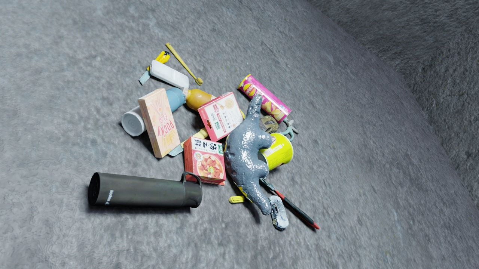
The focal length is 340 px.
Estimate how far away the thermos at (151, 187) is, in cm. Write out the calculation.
Edges: (87, 189), (202, 189)
Real span across the view ~ 25.2 cm
Span in pixels = 202 - 87 = 115 px
Depth = focal length * real span / span in pixels = 340 * 25.2 / 115 = 74.5 cm
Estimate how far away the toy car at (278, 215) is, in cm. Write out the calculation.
Edges: (273, 195), (282, 230)
Real span across the view ~ 10.5 cm
Span in pixels = sqrt((282 - 273)**2 + (230 - 195)**2) = 36 px
Depth = focal length * real span / span in pixels = 340 * 10.5 / 36 = 99.2 cm
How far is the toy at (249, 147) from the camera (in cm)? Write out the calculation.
Edges: (259, 94), (258, 207)
Real span across the view ~ 32.7 cm
Span in pixels = sqrt((259 - 258)**2 + (207 - 94)**2) = 113 px
Depth = focal length * real span / span in pixels = 340 * 32.7 / 113 = 98.4 cm
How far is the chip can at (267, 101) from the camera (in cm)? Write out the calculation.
Edges: (242, 79), (286, 117)
Real span across the view ~ 21.5 cm
Span in pixels = sqrt((286 - 242)**2 + (117 - 79)**2) = 58 px
Depth = focal length * real span / span in pixels = 340 * 21.5 / 58 = 126.0 cm
